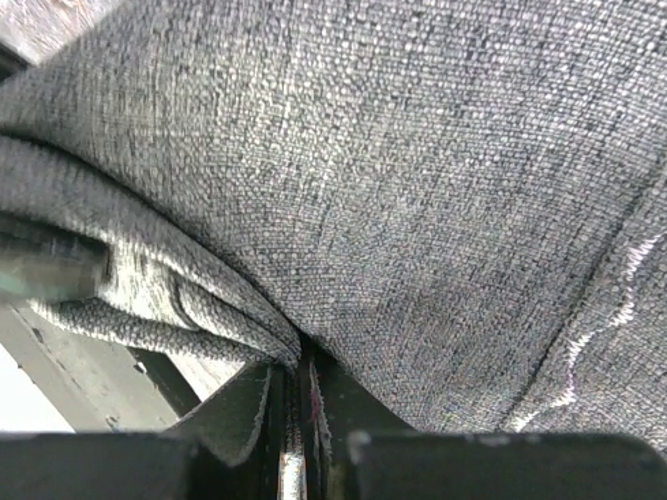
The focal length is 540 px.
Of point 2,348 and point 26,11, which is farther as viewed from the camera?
point 2,348

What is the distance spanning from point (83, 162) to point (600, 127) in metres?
0.082

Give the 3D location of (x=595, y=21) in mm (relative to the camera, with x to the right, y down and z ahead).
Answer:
(36, -31, 76)

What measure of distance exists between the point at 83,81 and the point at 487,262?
0.074 metres

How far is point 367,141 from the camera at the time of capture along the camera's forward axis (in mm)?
88

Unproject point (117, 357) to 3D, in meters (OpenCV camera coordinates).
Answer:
(-0.093, 0.047, 0.224)

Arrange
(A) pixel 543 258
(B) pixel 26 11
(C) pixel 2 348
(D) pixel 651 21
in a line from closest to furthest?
(D) pixel 651 21
(A) pixel 543 258
(B) pixel 26 11
(C) pixel 2 348

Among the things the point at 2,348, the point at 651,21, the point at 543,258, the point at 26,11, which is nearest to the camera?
the point at 651,21

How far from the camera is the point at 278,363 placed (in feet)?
0.362

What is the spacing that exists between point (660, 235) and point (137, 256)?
0.277 feet

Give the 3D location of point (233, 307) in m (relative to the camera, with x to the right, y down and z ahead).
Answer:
(-0.019, 0.011, 0.101)

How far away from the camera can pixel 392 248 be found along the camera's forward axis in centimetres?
9.9

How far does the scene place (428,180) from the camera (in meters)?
0.091

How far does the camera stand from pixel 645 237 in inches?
3.37

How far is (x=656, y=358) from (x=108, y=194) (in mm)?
97

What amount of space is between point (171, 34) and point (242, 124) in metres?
0.017

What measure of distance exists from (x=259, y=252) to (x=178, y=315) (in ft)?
0.062

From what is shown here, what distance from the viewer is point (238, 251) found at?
0.099 m

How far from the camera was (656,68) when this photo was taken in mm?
76

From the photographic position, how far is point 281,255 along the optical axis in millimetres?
100

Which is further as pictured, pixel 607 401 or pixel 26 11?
pixel 26 11

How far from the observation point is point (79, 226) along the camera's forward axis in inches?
3.30
